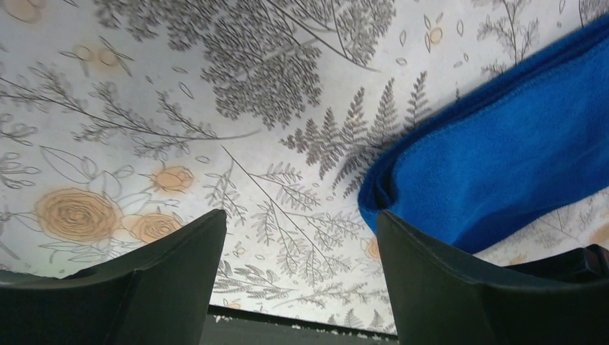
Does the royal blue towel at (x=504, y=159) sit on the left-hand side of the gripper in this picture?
no
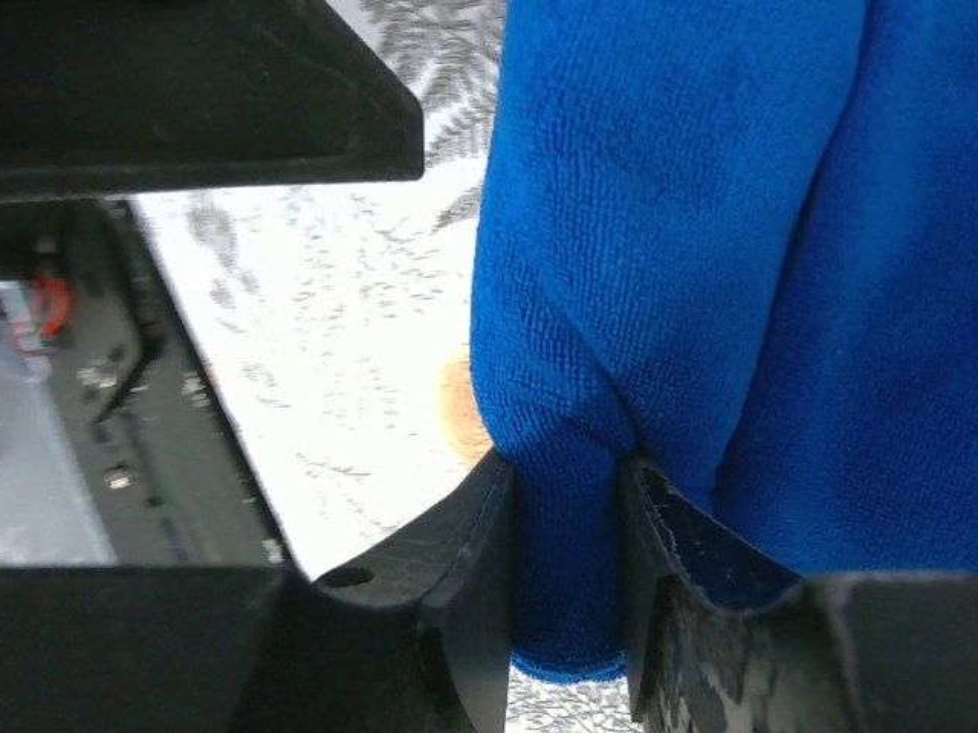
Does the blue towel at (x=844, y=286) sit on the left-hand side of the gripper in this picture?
no
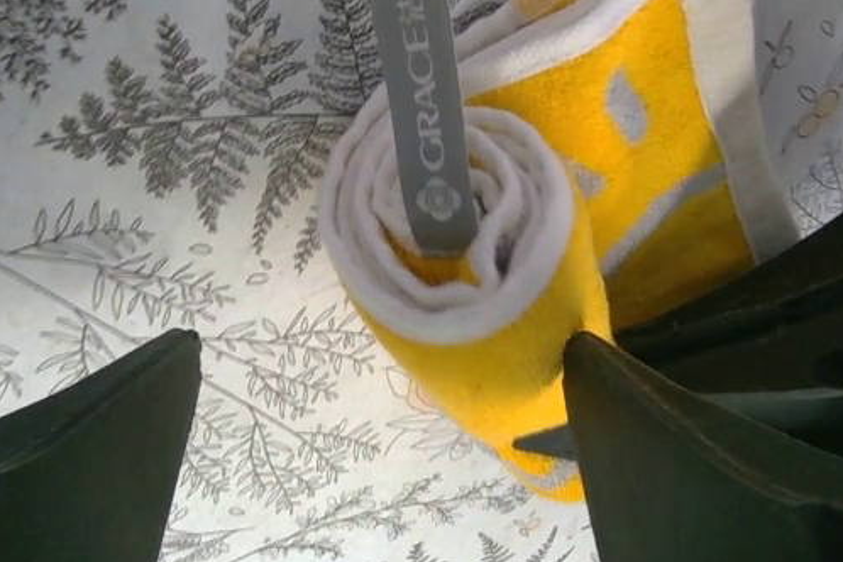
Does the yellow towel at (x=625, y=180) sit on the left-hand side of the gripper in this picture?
no
